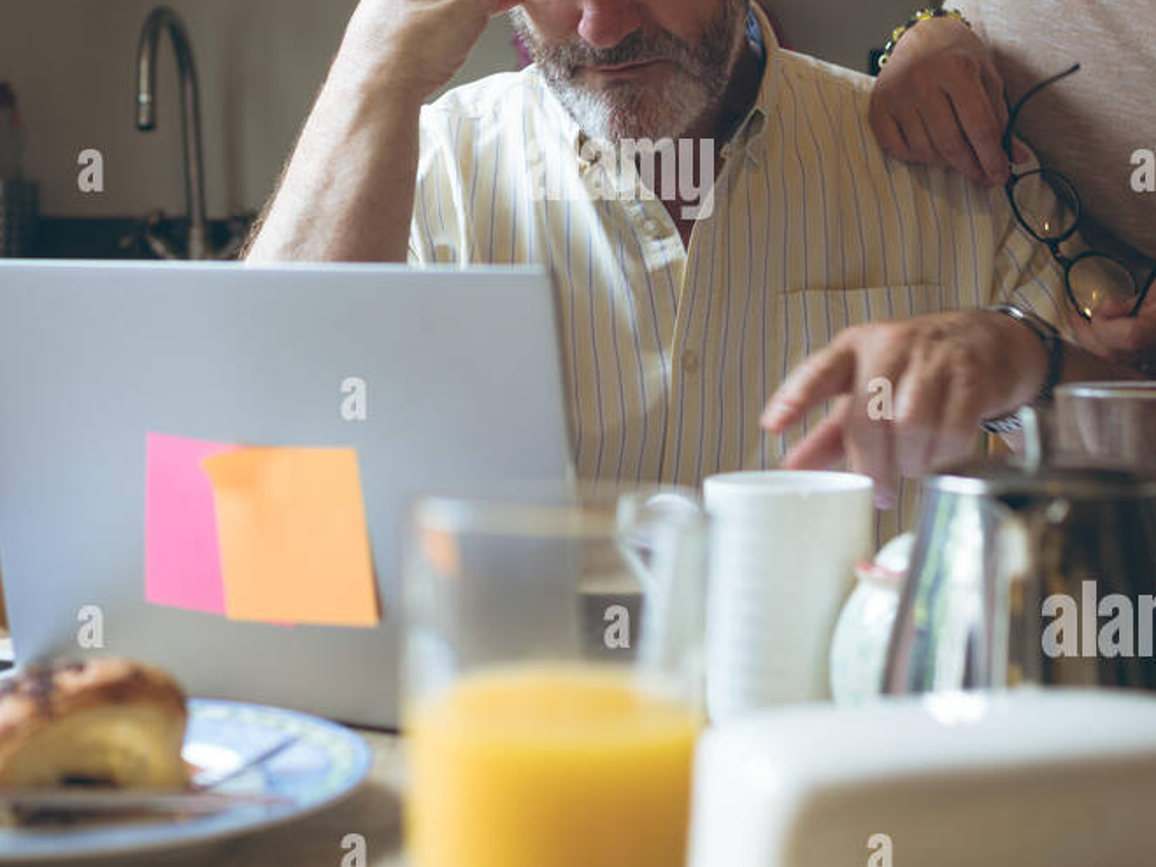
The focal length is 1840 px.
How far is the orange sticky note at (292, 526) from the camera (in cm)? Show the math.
Opposite edges: (292, 447), (292, 625)
Real span ≈ 8.0 cm
Apparent span = 625 − 447 = 178 px
Depth = focal length × real span / apparent span = 1840 × 8.0 / 178 = 82.7 cm
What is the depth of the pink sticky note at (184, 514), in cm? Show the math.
Opposite edges: (192, 439), (183, 610)
Real span ≈ 8.0 cm
Apparent span = √((192 − 183)² + (610 − 439)²) = 171 px
Depth = focal length × real span / apparent span = 1840 × 8.0 / 171 = 86.1 cm
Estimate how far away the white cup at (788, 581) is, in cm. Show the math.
Opposite edges: (784, 470), (784, 707)
Real span ≈ 10.3 cm
Apparent span = 707 − 470 = 237 px
Depth = focal length × real span / apparent span = 1840 × 10.3 / 237 = 80.0 cm
